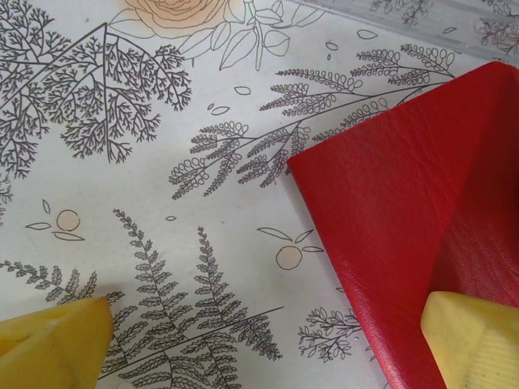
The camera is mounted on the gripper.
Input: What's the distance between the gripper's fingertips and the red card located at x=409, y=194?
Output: about 55 millimetres
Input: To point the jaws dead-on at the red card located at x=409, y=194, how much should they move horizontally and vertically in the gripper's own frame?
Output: right 42 millimetres, up 31 millimetres
